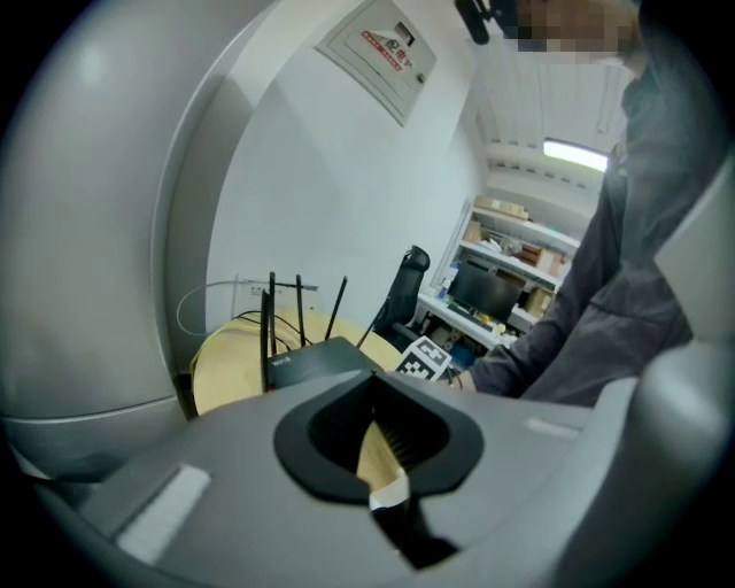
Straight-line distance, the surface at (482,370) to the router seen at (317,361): 33.0 cm.
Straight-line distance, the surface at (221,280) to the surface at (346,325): 46.7 cm.
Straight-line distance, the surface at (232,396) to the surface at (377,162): 84.8 cm.
